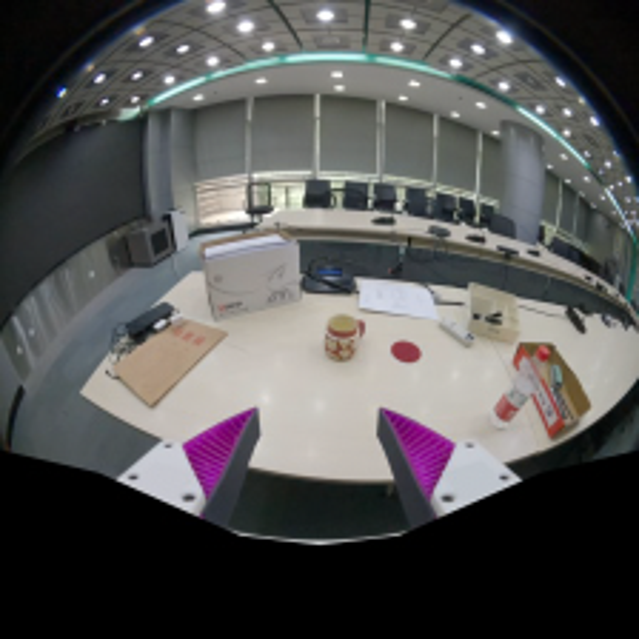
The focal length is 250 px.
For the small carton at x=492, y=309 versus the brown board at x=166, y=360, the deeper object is the small carton.
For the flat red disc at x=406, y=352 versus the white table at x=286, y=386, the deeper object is the flat red disc.
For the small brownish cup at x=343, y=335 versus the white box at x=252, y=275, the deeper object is the white box.
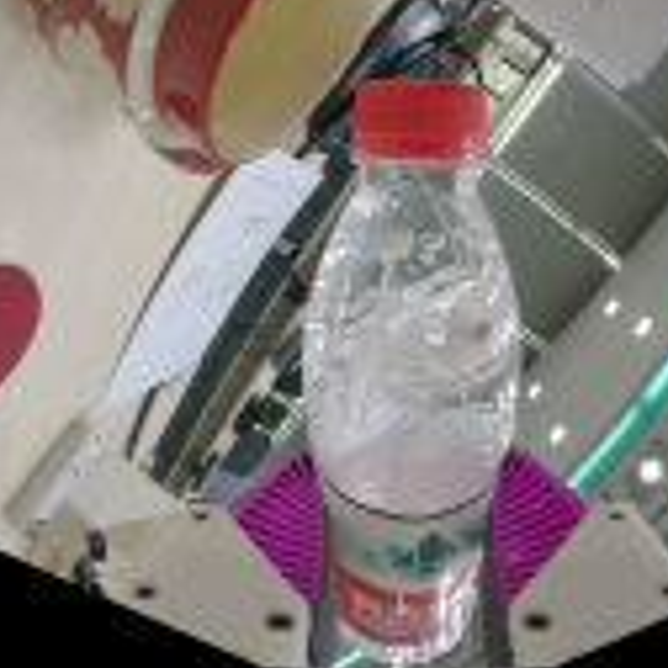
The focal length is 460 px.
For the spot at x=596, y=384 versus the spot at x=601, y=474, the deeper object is the spot at x=596, y=384.
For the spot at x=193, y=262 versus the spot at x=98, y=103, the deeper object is the spot at x=193, y=262.
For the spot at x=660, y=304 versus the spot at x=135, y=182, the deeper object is the spot at x=660, y=304.
